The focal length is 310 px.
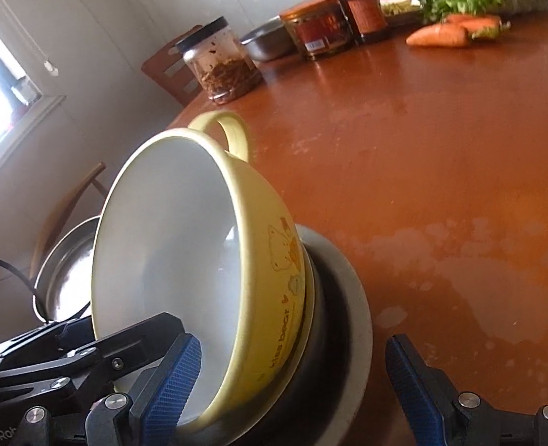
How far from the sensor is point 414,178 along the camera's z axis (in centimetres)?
19.5

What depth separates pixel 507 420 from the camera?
0.05 metres

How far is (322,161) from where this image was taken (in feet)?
0.83

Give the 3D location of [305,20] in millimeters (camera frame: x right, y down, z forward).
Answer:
(41, -315, 399)

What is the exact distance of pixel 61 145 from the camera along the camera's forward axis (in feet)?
3.05

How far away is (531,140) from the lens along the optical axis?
165mm

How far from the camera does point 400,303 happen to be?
14.5 cm

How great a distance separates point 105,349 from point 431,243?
0.17 m

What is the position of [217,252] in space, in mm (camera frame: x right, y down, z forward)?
(-27, 14, 144)

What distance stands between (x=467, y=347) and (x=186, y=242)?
14.5 cm

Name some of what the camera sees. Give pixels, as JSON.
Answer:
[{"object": "handle", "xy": [227, 130]}]

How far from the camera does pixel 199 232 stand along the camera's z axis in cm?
14.6

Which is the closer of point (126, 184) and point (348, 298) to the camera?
point (348, 298)

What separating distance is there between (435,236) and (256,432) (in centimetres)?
14.0

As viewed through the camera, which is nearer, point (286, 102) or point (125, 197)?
point (125, 197)

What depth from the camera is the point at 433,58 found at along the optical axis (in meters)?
0.30

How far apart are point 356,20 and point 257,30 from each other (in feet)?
0.95

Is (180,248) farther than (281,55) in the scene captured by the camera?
No
